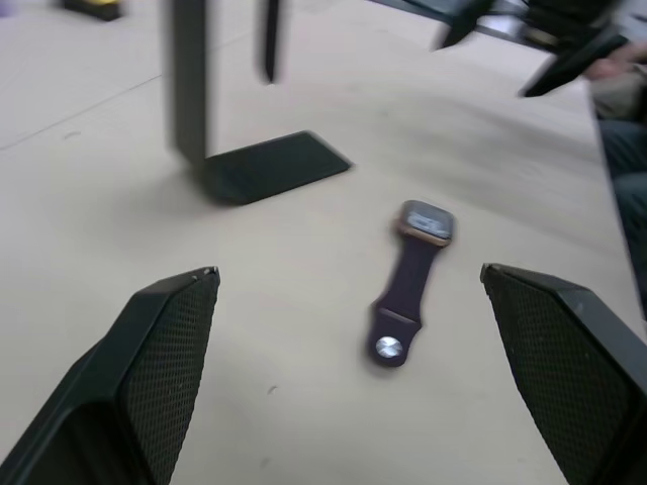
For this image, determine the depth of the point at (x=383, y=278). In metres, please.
0.222 metres.
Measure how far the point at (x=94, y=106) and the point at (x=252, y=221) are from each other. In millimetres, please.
177 millimetres.
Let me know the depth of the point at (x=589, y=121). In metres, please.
0.476 metres.
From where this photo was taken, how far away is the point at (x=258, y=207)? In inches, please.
9.9 inches.
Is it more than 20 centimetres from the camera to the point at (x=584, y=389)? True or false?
False.
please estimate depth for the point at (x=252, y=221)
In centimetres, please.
24.0 centimetres.
